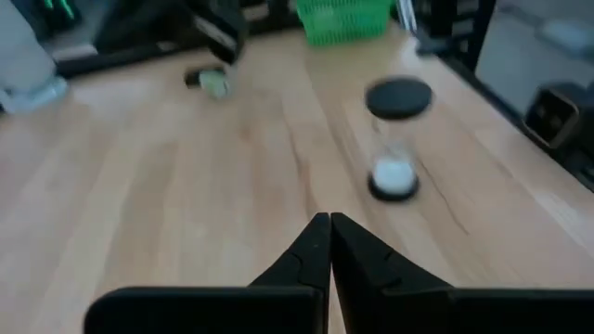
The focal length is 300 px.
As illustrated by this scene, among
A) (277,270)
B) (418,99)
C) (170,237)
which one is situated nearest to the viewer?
(277,270)

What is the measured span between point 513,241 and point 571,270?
0.118 ft

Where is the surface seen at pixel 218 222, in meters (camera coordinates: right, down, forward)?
(-0.076, 0.049, 0.282)

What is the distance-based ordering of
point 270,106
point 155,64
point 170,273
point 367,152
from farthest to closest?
1. point 155,64
2. point 270,106
3. point 367,152
4. point 170,273

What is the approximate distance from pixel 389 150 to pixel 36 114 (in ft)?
1.84

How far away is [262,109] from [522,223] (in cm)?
30.7

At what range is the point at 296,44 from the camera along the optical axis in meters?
0.53

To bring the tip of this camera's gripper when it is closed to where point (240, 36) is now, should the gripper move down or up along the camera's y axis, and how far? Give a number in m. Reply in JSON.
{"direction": "up", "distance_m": 0.146}

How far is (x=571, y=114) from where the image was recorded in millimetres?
262

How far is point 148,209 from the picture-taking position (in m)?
0.31

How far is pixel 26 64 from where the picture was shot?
48.3 centimetres

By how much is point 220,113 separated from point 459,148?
0.30 m

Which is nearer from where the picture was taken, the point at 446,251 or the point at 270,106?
the point at 446,251

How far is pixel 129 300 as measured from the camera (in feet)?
0.12

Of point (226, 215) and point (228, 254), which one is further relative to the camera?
point (226, 215)

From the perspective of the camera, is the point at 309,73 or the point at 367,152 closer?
the point at 367,152

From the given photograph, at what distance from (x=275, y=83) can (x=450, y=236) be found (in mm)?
319

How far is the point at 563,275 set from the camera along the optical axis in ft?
0.68

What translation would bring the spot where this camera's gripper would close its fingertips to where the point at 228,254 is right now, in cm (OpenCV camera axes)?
(-7.0, 5.3, 14.7)

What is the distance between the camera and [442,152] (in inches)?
11.91

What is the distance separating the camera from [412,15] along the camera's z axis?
50.5 centimetres

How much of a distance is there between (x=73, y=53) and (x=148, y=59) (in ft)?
0.52

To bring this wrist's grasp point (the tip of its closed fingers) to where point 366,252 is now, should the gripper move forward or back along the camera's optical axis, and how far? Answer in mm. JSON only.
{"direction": "back", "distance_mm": 36}

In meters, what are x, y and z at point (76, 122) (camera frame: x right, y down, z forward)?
(-0.341, -0.074, 0.456)

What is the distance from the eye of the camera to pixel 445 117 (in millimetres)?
339

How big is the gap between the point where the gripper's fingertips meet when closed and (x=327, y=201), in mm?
172

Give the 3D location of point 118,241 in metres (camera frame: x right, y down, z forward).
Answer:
(-0.172, 0.068, 0.283)
